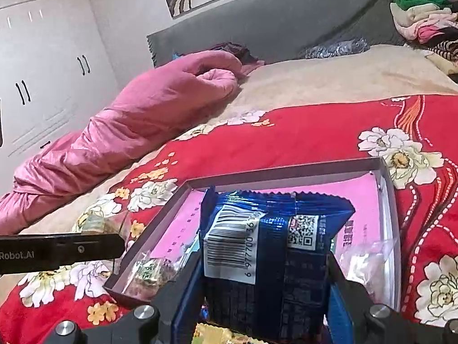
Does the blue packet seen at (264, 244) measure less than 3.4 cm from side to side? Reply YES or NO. NO
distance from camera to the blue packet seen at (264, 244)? approximately 9.7 cm
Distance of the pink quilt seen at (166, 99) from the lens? approximately 82.7 cm
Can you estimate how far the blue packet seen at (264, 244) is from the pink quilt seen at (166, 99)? approximately 84.8 cm
